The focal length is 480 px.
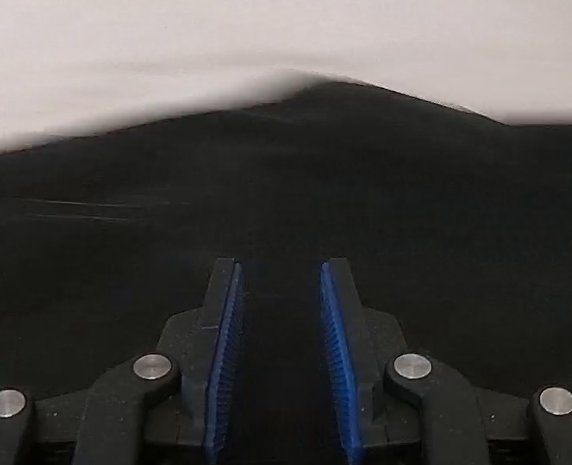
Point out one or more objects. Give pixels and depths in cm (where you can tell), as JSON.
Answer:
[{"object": "black pants", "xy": [217, 212]}, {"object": "white bed", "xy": [107, 25], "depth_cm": 40.1}]

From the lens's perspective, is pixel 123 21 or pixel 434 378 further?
pixel 123 21

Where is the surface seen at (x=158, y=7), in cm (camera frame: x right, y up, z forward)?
(-12.8, 22.1, 43.3)

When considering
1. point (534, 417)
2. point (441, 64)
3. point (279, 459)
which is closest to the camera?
point (534, 417)

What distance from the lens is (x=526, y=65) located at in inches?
20.04

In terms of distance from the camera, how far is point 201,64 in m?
0.389

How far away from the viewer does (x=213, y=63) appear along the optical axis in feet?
1.285

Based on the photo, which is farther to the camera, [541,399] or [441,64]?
[441,64]

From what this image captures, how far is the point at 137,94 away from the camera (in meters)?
0.350

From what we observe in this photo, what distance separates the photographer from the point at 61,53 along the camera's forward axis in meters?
0.364

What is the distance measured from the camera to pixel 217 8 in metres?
0.447

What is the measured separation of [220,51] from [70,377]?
1.083 ft

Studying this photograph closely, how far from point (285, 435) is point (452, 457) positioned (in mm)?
101

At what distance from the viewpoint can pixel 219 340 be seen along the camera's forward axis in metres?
0.089

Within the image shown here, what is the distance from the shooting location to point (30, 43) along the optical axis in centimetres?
36.5

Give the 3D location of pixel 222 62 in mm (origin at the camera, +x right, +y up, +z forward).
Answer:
(-55, 144, 394)
